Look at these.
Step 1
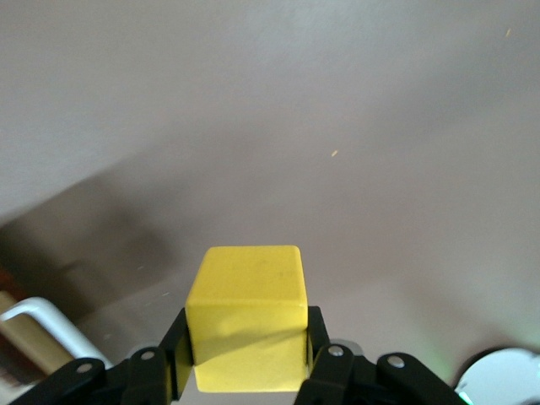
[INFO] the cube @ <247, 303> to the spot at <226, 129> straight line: 12.0 inches
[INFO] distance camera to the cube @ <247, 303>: 5.0 inches
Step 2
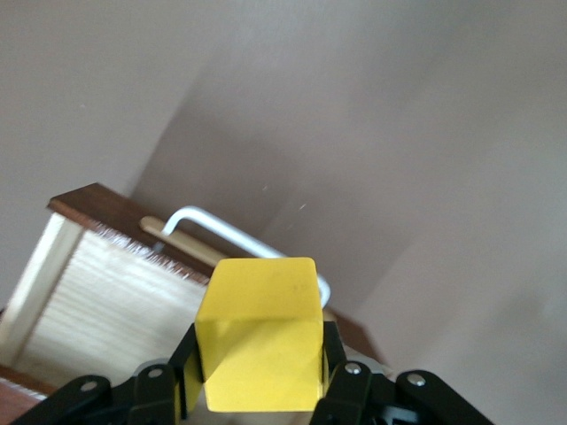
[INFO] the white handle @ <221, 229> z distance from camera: 12.1 inches
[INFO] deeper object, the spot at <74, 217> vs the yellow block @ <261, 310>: the spot at <74, 217>
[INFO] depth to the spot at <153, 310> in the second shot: 13.6 inches
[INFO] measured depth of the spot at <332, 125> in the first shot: 15.9 inches
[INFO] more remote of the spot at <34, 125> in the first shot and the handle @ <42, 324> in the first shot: the spot at <34, 125> in the first shot
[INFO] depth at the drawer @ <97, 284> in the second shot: 13.1 inches
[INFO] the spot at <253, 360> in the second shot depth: 5.2 inches
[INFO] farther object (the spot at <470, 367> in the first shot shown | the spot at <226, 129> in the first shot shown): the spot at <470, 367> in the first shot shown
